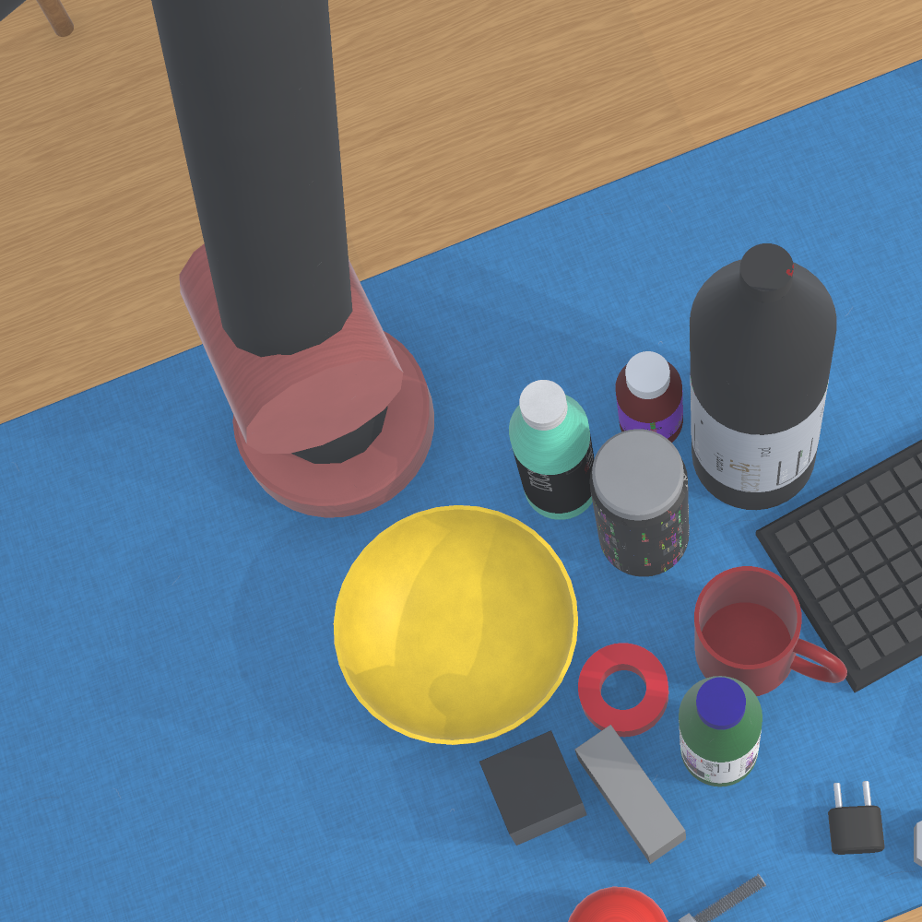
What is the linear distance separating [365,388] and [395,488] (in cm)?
16.3

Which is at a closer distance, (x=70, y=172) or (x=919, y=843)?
(x=919, y=843)

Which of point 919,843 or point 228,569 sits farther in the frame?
point 228,569

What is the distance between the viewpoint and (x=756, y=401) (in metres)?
1.17

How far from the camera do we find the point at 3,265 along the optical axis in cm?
257.2

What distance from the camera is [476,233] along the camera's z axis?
250.4cm

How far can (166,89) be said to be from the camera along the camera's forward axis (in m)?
2.63

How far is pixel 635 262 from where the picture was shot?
4.728 ft

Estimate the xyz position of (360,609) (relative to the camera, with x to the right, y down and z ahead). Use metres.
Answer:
(-0.070, 0.104, 1.342)

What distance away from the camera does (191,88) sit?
943 millimetres

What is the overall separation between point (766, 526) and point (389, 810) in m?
0.33

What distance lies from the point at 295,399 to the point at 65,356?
1373 mm

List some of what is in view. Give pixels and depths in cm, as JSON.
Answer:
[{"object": "mug", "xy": [756, 632], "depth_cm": 133.4}, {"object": "block", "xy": [631, 794], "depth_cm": 127.2}]

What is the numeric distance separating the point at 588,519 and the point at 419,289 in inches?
8.83

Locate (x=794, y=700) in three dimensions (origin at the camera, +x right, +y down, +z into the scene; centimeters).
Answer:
(22.8, 16.3, 131.9)

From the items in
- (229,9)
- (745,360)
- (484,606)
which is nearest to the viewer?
(229,9)

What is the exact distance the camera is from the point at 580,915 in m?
1.24

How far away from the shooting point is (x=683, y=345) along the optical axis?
4.641ft
